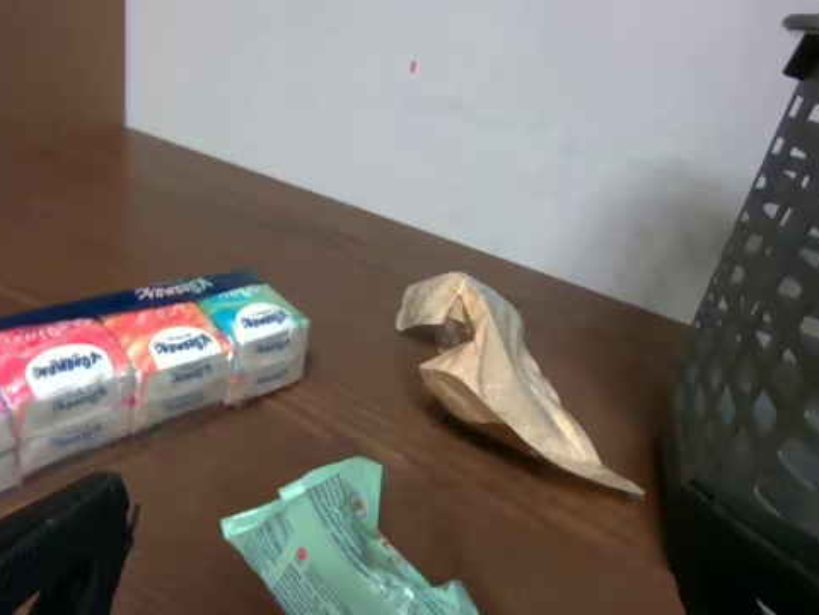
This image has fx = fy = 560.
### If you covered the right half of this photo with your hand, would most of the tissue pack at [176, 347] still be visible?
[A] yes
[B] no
A

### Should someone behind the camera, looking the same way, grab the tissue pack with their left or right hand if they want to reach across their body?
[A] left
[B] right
B

